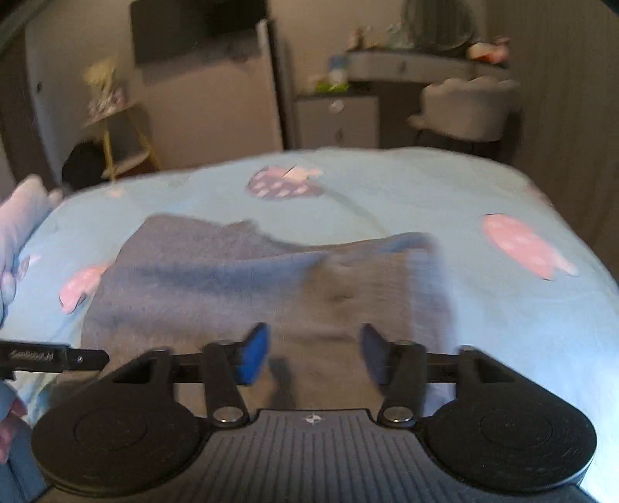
From the camera, how far is the point at (315, 227)?
=> 0.34 metres.
Which has the larger distance to the camera, the point at (224, 116) or the point at (320, 73)?
=> The point at (224, 116).
How far from the camera would you say the point at (361, 139) is?
=> 1.31 metres.
